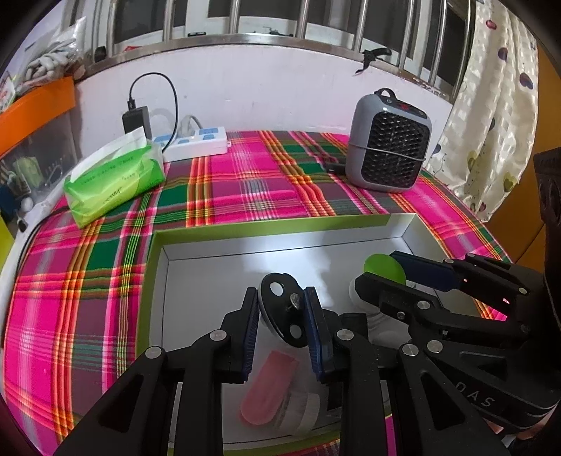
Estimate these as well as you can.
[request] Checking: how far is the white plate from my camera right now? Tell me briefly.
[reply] No white plate in view, so I can't say.
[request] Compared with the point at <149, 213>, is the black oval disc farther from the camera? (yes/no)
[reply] No
